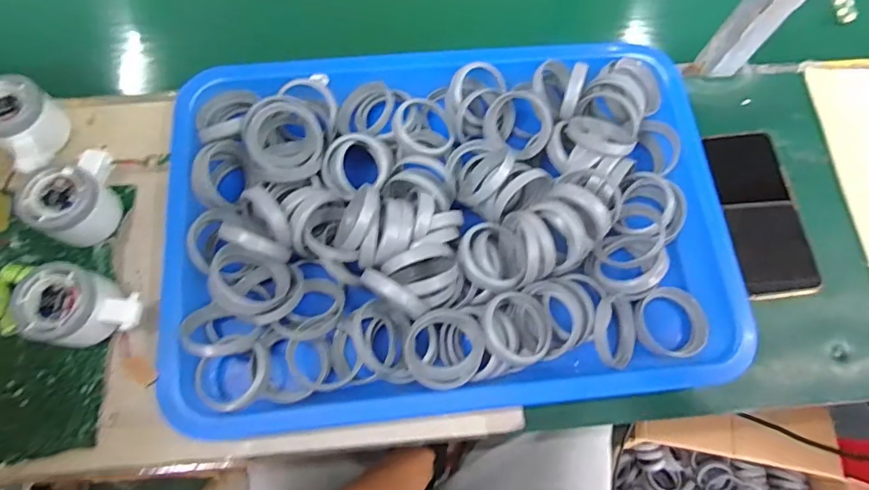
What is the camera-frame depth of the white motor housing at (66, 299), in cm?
40.4
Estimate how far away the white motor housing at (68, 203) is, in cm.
43.9
